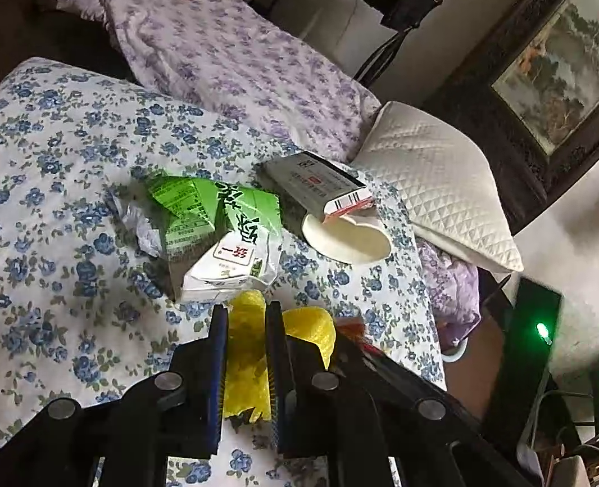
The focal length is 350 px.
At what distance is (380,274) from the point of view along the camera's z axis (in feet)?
1.124

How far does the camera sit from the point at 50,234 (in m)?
0.180

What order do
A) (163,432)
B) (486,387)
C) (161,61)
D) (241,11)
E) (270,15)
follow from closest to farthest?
(163,432)
(161,61)
(241,11)
(486,387)
(270,15)

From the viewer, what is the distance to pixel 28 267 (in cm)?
16.1

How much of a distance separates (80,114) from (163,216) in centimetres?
14.6

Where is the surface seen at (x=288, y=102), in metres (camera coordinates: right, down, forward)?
(-0.021, -0.358, 0.829)

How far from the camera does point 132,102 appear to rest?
276 millimetres

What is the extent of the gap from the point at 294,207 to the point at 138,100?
0.596 feet

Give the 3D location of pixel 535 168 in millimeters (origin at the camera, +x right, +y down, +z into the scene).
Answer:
(869, -250, 1020)

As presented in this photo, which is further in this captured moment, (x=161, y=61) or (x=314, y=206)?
(x=161, y=61)

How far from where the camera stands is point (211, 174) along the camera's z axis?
0.288m

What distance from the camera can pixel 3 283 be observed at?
0.480 feet

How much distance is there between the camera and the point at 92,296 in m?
0.179

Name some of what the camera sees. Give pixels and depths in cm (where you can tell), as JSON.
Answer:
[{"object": "crumpled yellow wrapper", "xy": [247, 351], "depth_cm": 12.1}, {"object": "green light", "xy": [544, 331]}]

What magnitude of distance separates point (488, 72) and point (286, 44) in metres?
0.737

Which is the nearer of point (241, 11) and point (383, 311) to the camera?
point (383, 311)

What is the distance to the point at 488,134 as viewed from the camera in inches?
42.08

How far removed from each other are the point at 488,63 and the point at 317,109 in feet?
2.268
